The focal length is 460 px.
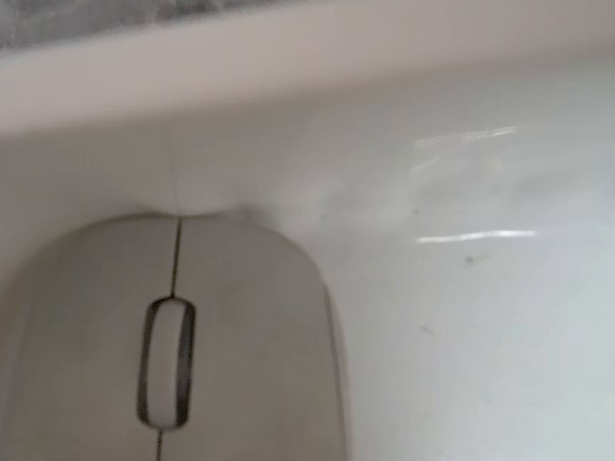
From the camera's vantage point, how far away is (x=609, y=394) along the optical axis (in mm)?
103

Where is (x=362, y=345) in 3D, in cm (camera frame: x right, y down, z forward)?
(1.0, 2.2, 9.8)

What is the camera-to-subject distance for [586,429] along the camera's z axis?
0.103 m

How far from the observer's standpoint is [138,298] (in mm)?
69

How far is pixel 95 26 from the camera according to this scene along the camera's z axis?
3.76 inches

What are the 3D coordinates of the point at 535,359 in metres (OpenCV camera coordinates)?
(0.041, 0.024, 0.101)

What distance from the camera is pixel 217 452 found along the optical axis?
0.065 meters

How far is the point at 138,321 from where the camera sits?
2.67 inches

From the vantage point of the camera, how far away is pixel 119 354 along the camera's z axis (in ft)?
0.215

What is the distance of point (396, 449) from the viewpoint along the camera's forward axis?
9.9 cm

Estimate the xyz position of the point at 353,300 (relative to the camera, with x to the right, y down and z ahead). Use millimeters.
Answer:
(8, 13, 98)

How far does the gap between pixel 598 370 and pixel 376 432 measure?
0.041m

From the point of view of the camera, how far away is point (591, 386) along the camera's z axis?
10.3cm
